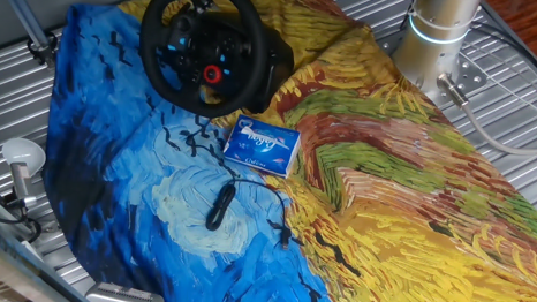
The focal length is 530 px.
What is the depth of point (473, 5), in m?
0.995
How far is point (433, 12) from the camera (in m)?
1.014
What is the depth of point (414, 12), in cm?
106.9
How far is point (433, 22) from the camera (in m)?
1.033
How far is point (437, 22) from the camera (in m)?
1.029
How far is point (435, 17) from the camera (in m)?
1.023
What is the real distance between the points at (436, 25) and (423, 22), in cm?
2.8
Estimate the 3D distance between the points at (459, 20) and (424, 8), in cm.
6.9
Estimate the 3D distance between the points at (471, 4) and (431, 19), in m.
0.079
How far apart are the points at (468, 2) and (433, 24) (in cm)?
7.9
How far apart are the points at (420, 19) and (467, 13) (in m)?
0.092
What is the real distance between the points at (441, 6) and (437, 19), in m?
0.033
